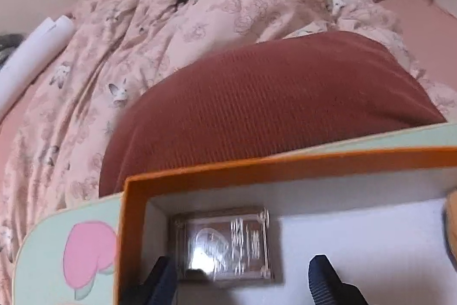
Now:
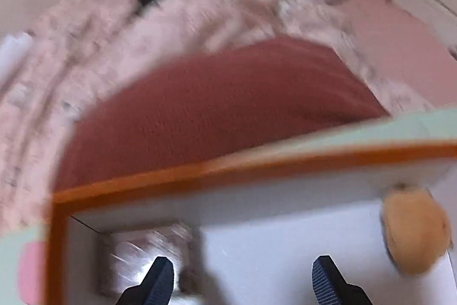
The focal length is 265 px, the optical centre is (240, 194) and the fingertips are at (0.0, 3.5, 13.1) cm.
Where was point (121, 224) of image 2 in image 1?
[195, 208]
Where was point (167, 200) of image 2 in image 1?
[243, 187]
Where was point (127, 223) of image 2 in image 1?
[201, 207]
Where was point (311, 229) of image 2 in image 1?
[380, 222]
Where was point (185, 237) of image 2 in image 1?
[266, 224]
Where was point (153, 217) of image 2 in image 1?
[229, 203]
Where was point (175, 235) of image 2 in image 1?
[256, 221]
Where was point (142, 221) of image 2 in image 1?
[218, 207]
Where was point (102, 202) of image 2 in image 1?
[176, 187]
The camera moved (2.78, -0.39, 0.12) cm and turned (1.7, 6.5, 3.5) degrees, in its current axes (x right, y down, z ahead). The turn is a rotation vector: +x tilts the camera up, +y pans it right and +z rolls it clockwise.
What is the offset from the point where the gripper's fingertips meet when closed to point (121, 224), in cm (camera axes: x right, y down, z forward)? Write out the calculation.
In image 1: (195, 208)
Lens distortion: too large to triangulate
Depth ~ 13.2 cm
Right of the camera ~ -6.4 cm
Down from the camera ~ 1.6 cm
From the fingertips = (right, down, depth) - fingertips = (-6.4, 1.6, 13.2) - (0.0, 3.5, 13.1) = (-6.4, -1.9, 0.1) cm
Is that point where the fingertips would close? no
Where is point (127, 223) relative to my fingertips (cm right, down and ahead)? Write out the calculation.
In image 1: (201, 207)
Lens distortion: too large to triangulate
Depth ~ 13.3 cm
Right of the camera ~ -6.1 cm
Down from the camera ~ 1.6 cm
From the fingertips = (right, down, depth) - fingertips = (-6.1, 1.6, 13.3) - (0.0, 3.5, 13.1) = (-6.1, -1.9, 0.2) cm
Is that point where the fingertips would close? no
